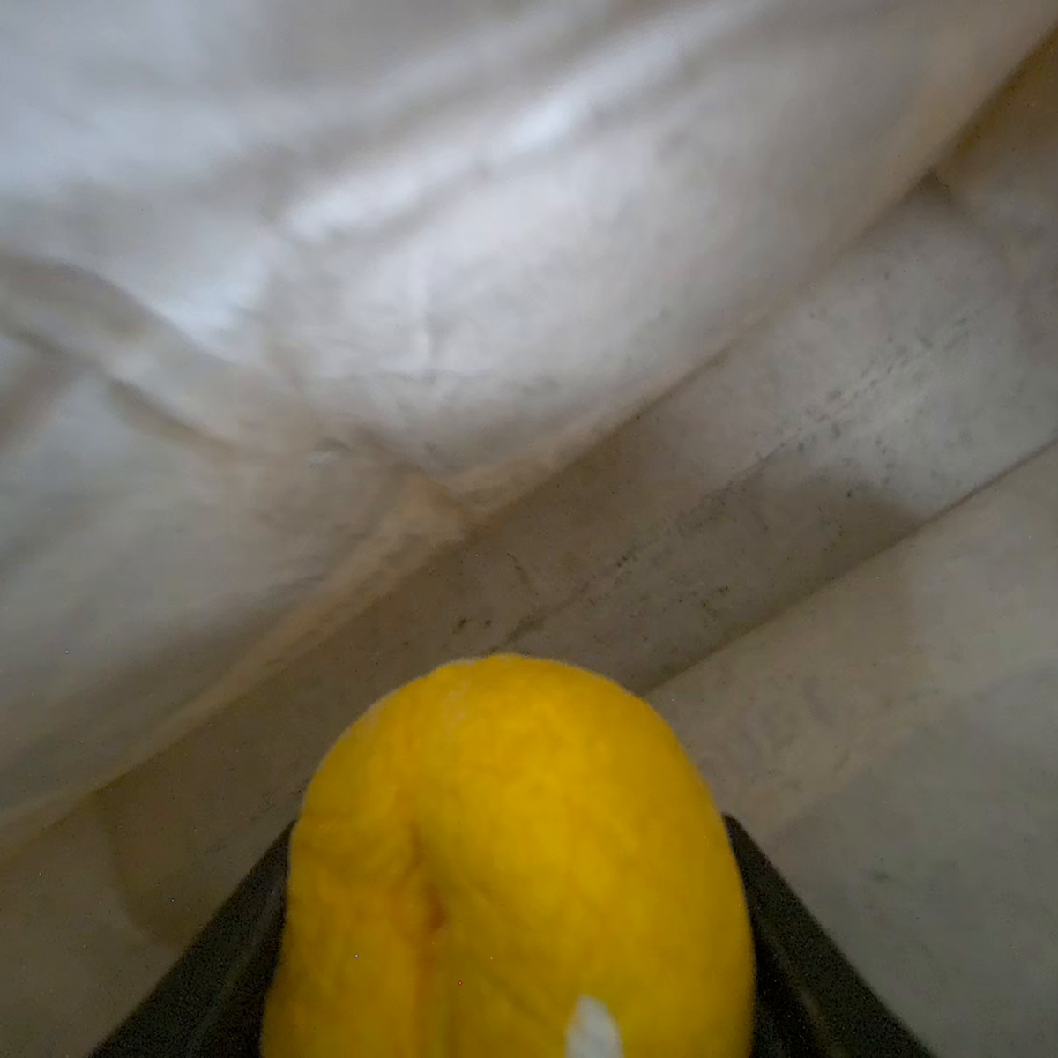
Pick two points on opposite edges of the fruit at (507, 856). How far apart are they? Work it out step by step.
Physical span: about 5.6 cm
Opposite edges: (290, 856), (733, 856)
Span in pixels = 733 - 290 = 443 px
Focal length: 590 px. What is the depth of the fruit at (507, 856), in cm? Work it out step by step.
Depth = focal length * physical span / span in pixels = 590 * 5.6 / 443 = 7.5 cm
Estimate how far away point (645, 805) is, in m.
0.073
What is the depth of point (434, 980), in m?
0.069
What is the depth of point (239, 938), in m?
0.067
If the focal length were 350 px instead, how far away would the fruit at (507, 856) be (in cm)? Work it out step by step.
Depth = focal length * physical span / span in pixels = 350 * 5.6 / 443 = 4.4 cm
